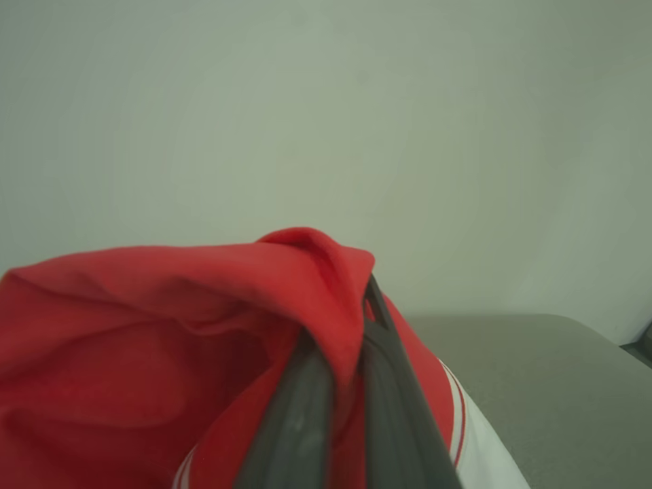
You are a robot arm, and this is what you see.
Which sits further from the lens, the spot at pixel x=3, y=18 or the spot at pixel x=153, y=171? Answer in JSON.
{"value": "spot at pixel x=153, y=171"}

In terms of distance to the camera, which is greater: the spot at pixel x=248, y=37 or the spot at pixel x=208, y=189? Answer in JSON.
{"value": "spot at pixel x=208, y=189"}

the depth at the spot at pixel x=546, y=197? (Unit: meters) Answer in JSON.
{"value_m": 0.505}

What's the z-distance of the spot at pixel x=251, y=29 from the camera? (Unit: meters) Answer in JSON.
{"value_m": 0.319}

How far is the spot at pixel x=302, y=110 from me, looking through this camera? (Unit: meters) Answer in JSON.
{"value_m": 0.360}

